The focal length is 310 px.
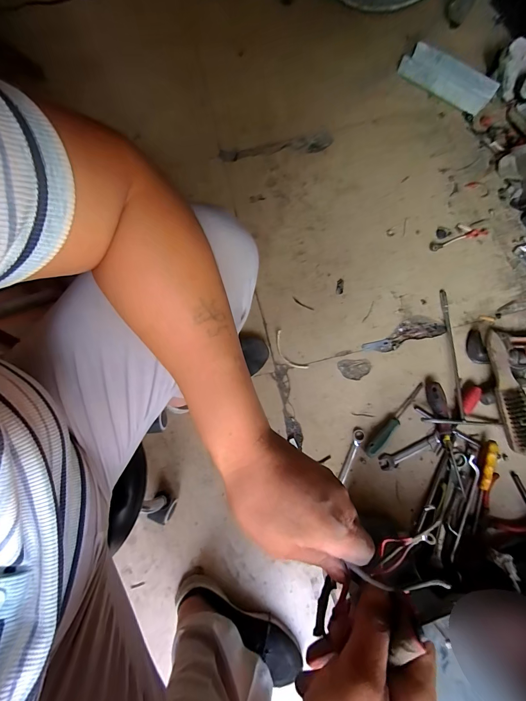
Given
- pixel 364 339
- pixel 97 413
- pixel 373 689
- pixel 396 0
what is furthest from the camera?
pixel 396 0

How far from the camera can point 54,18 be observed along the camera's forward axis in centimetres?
105.2

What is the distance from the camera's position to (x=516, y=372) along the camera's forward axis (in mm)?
650

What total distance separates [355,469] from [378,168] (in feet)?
2.400

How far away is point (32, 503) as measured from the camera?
189 millimetres

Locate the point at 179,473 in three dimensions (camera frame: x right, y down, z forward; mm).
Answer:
(-174, 259, 648)

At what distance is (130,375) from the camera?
30.3cm

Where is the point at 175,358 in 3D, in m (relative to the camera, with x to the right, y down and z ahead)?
(-0.059, 0.005, 0.208)

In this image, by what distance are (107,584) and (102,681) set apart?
0.271ft

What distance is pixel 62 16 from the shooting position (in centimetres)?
103.0

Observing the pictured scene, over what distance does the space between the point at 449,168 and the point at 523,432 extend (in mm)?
654

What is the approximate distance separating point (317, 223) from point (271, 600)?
81.7 centimetres

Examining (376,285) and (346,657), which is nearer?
(346,657)

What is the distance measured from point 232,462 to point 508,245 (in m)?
0.868

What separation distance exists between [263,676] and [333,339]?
0.594m

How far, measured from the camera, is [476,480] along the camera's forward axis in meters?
0.604

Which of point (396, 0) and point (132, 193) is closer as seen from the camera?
point (132, 193)

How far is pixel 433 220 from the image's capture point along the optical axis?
2.501 feet

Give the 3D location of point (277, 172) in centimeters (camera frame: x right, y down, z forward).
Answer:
(3.7, -45.9, 79.6)

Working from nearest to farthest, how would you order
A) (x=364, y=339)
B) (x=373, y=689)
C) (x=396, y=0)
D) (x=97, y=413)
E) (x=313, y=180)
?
(x=373, y=689) < (x=97, y=413) < (x=364, y=339) < (x=313, y=180) < (x=396, y=0)

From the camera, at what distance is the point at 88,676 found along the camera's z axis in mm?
292

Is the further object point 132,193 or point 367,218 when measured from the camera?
point 367,218

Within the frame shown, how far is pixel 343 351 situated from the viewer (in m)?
0.692
